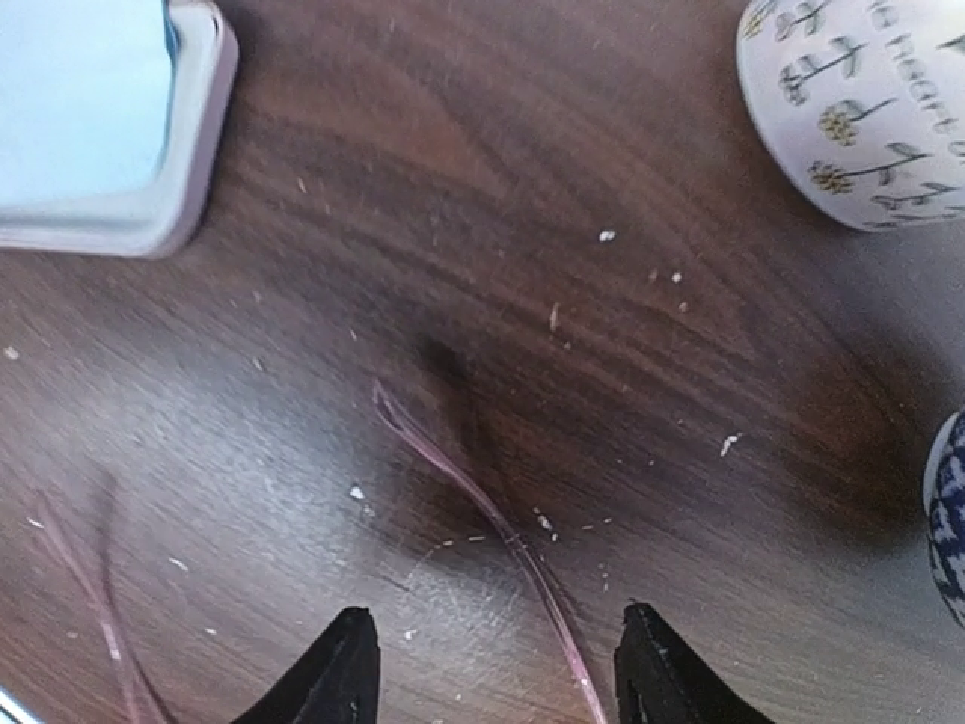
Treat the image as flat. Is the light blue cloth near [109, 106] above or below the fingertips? Above.
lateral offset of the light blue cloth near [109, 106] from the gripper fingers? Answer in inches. 4.3in left.
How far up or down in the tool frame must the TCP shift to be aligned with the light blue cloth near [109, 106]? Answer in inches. 4.3in up.
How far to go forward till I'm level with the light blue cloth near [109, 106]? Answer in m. Roughly 0.061m.
